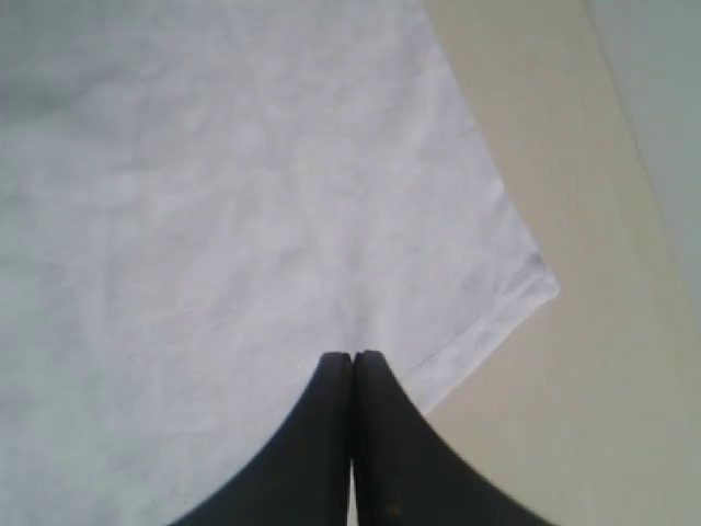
distance from camera to point (x=277, y=179) (meters): 0.235
more remote of point (x=574, y=456) and point (x=625, y=175): point (x=625, y=175)
range to point (x=185, y=56) (meters): 0.222
3D distance between point (x=501, y=299) and point (x=75, y=389) (meters): 0.214
point (x=75, y=389) observed depth (meters): 0.178
